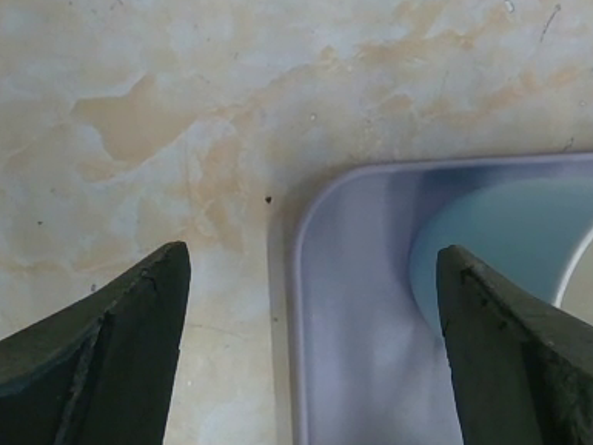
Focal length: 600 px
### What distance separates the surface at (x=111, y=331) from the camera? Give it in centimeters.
Estimated at 9.6 centimetres.

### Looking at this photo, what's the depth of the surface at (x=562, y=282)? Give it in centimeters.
I'd say 15.2 centimetres.

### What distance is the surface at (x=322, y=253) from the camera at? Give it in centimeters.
About 24.1 centimetres.

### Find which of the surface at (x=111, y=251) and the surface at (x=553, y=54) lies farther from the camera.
The surface at (x=553, y=54) is farther.

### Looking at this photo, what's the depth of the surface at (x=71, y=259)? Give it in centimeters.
Its depth is about 21.9 centimetres.

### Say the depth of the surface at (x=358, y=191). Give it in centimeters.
24.1 centimetres from the camera.

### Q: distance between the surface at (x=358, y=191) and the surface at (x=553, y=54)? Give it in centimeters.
approx 11.2 centimetres

